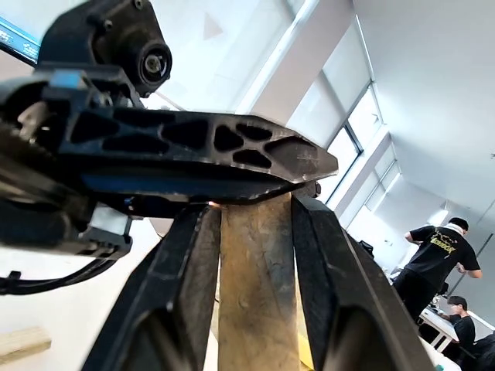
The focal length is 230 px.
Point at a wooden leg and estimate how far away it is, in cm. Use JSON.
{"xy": [257, 326], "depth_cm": 8.7}
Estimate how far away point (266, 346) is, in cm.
8.6
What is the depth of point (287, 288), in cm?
8.9
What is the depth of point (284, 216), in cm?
8.9
